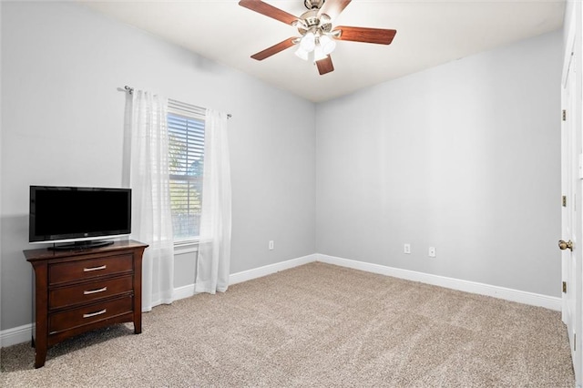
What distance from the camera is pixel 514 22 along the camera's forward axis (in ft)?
8.81

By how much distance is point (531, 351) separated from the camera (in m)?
2.07

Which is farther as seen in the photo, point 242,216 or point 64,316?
point 242,216

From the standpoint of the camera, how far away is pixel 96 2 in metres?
2.47

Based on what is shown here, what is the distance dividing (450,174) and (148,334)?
3.46 m

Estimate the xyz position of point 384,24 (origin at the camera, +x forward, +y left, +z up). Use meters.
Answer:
(2.70, -0.85, 1.54)

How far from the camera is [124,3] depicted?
97.4 inches

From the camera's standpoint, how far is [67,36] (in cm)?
243

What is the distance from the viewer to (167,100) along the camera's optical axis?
2.98 m

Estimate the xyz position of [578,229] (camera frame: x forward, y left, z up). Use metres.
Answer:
(1.55, -1.49, -0.19)

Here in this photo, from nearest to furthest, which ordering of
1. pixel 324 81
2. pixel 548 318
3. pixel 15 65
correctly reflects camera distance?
pixel 15 65 → pixel 548 318 → pixel 324 81

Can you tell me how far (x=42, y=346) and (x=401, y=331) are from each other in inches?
98.1

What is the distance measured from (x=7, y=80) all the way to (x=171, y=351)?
7.45ft

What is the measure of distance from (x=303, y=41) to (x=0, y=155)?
2.38m

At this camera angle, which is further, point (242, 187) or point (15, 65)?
point (242, 187)

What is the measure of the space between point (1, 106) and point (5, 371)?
1766 millimetres

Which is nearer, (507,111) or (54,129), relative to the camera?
(54,129)

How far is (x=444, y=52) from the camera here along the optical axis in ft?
10.7

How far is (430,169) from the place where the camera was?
144 inches

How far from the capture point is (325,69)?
2.84 m

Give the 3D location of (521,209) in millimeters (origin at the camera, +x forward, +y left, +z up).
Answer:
(2996, -2311, -160)

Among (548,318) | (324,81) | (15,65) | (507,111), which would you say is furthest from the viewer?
(324,81)

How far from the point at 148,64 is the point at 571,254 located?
12.6 ft
